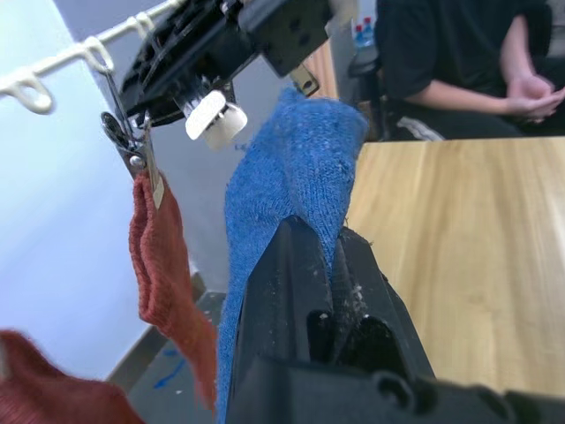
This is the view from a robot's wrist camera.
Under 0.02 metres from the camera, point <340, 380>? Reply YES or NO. NO
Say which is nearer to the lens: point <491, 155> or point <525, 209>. Point <525, 209>
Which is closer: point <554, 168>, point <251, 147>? Point <251, 147>
